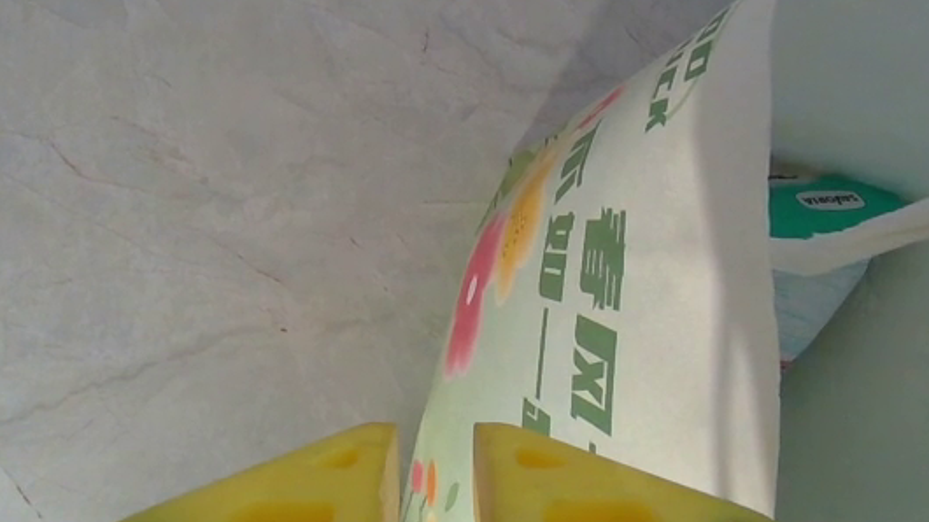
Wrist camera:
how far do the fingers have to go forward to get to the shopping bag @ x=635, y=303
3.1 cm
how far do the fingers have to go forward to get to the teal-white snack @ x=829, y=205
13.2 cm
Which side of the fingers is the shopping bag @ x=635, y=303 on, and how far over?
right 3.4 cm
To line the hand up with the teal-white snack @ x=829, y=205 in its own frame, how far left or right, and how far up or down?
right 13.0 cm, then down 2.8 cm
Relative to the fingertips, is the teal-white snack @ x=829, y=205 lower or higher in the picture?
higher
